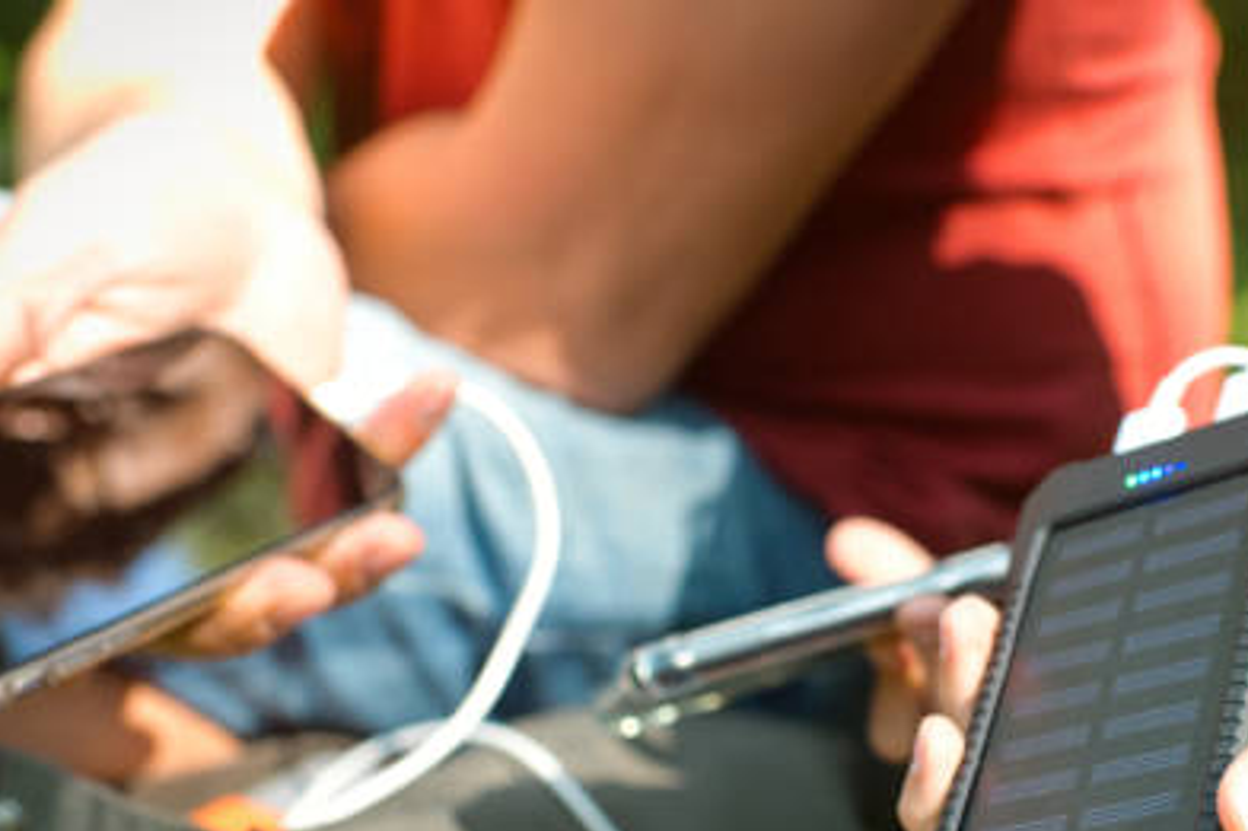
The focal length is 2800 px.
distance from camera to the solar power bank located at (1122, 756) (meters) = 0.51
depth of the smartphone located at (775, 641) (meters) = 0.62
